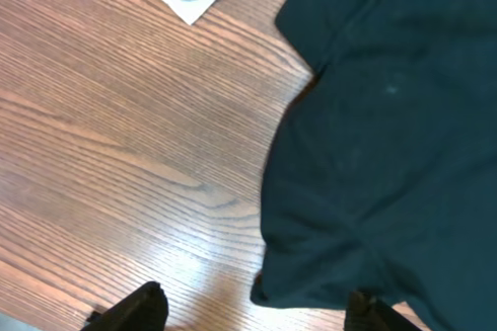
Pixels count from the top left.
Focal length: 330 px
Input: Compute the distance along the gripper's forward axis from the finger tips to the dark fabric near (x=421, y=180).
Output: roughly 0.233 meters
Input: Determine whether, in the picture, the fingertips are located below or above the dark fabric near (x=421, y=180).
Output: below
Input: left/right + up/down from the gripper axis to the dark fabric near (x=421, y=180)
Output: right by 0.169 meters, down by 0.074 meters
